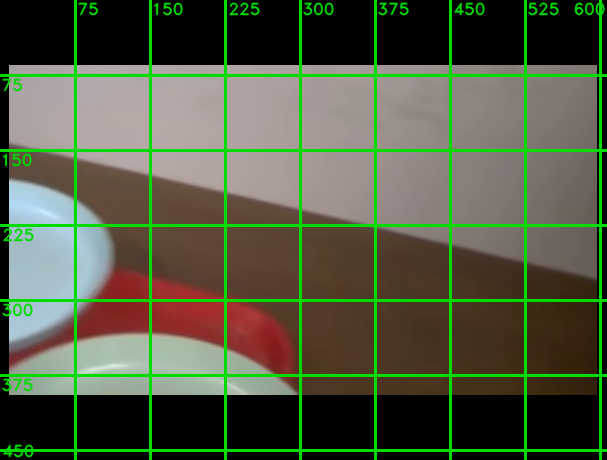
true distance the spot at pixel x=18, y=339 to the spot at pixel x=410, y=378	10.7 in.
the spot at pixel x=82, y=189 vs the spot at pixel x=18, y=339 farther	The spot at pixel x=82, y=189.
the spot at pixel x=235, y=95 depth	23.1 in.
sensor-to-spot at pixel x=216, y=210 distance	22.8 in.
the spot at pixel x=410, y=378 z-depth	16.4 in.
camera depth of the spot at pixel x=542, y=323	21.5 in.
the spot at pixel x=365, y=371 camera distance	16.0 in.
